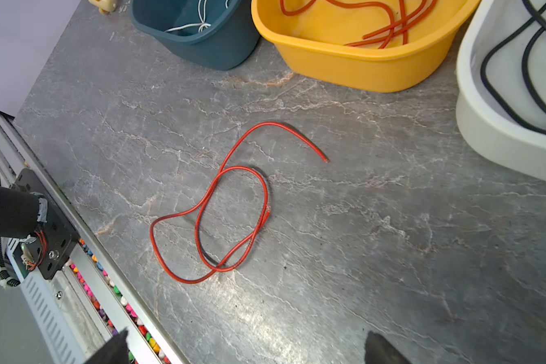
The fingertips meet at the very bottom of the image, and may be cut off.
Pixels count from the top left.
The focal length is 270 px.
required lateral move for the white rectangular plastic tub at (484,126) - Right
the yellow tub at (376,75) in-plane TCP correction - Right: 9.9cm; up: 6.9cm
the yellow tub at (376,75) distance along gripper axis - 15.6cm
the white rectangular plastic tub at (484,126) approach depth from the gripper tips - 8.7cm
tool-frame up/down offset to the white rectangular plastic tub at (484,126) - Up: 5.0cm
